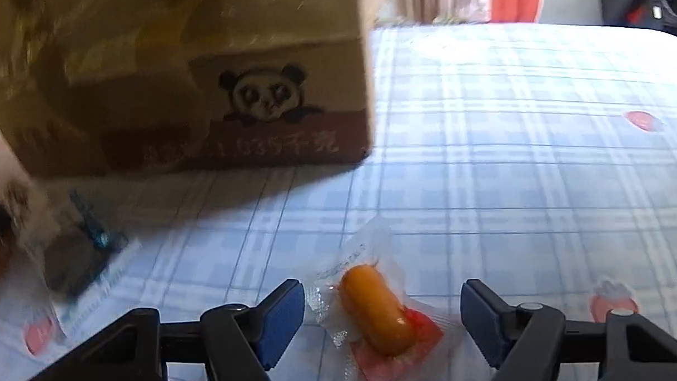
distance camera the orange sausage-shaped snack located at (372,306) About 161 mm.
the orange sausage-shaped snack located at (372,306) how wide About 20 mm.
